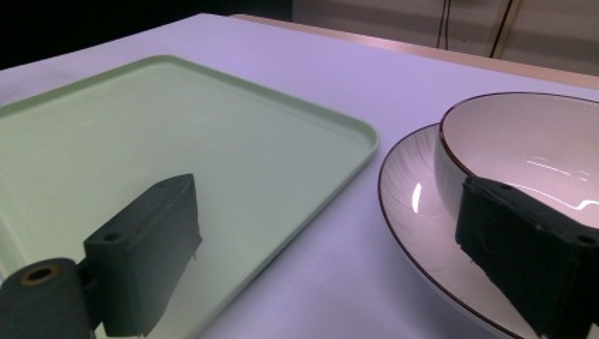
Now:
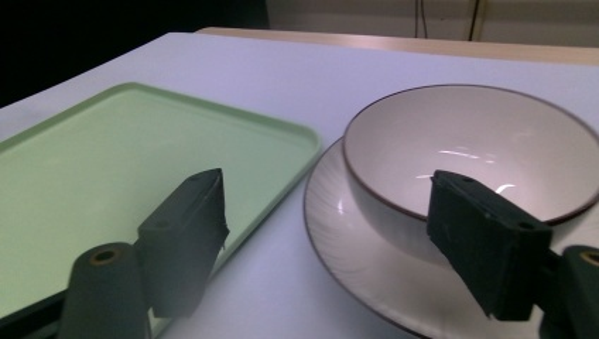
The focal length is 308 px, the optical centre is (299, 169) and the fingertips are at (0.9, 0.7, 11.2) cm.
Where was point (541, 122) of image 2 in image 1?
out of view
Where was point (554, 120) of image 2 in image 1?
out of view
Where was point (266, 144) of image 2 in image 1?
[317, 135]
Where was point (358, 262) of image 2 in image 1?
[432, 262]
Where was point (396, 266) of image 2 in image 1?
[470, 270]
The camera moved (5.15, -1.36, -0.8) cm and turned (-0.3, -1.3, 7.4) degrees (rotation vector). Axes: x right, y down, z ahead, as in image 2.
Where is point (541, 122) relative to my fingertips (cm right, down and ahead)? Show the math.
In image 1: out of view, so can't triangulate
Depth ≈ 16.0 cm
Right of the camera ≈ 12.8 cm
Down from the camera ≈ -2.5 cm
Offset = (right, down, depth) − fingertips = (12.8, -2.5, 16.0) − (0.9, 0.7, 11.2) = (11.9, -3.2, 4.8) cm
Between the fingers? no
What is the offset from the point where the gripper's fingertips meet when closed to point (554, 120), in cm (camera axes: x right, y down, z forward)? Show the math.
In image 1: out of view, so can't triangulate
Depth ≈ 15.6 cm
Right of the camera ≈ 13.1 cm
Down from the camera ≈ -2.5 cm
Offset = (right, down, depth) − fingertips = (13.1, -2.5, 15.6) − (0.9, 0.7, 11.2) = (12.2, -3.2, 4.4) cm
Between the fingers? no
